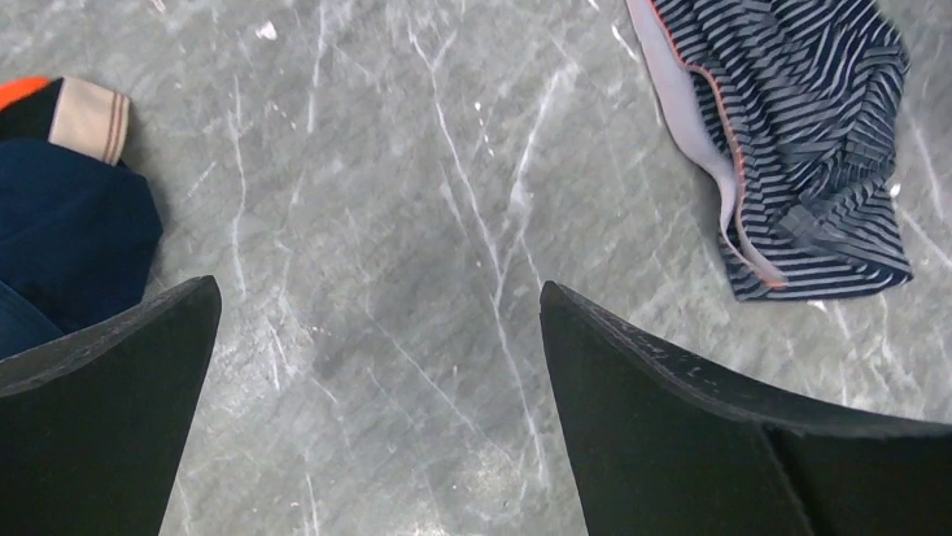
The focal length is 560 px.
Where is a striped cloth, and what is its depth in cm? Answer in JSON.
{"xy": [778, 61], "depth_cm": 32.8}
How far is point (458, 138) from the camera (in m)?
0.338
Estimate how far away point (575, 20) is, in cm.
35.0
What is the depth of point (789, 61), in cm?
32.8
